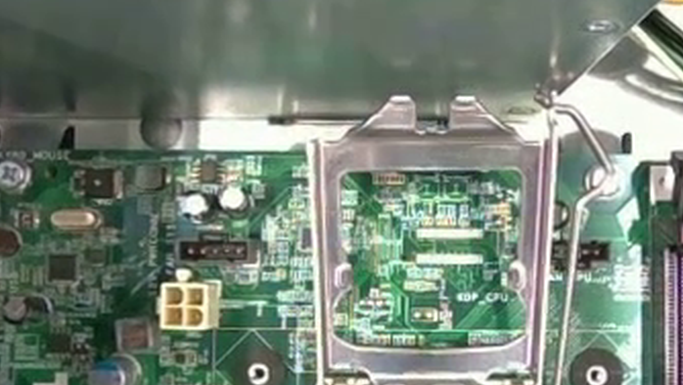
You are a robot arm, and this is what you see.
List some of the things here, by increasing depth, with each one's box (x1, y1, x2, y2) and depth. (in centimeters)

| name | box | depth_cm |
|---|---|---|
| silver capacitor | [2, 295, 53, 326] | 16.9 |
| silver capacitor | [178, 193, 215, 223] | 17.1 |
| silver capacitor | [217, 184, 252, 217] | 17.3 |

